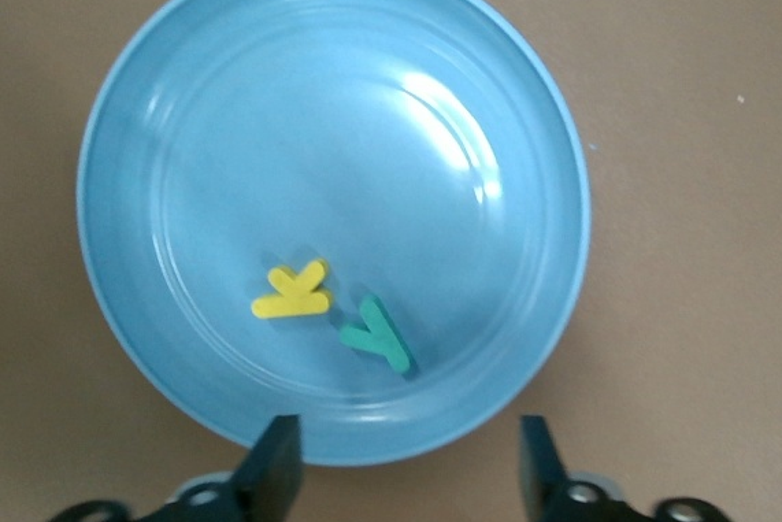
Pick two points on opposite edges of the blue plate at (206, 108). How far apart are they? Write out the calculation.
True span ≈ 19.5 cm
Edge pixels: (85, 135), (582, 275)
Span in the image = √((582 − 85)² + (275 − 135)²) = 516 px
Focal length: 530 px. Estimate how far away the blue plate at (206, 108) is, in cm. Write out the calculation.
Depth = focal length × true span ÷ span in the image = 530 × 19.5 ÷ 516 = 20.0 cm
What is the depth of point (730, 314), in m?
0.227
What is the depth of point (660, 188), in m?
0.221
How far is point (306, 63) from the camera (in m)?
0.208
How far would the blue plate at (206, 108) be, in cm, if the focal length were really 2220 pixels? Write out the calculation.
Depth = focal length × true span ÷ span in the image = 2220 × 19.5 ÷ 516 = 83.9 cm
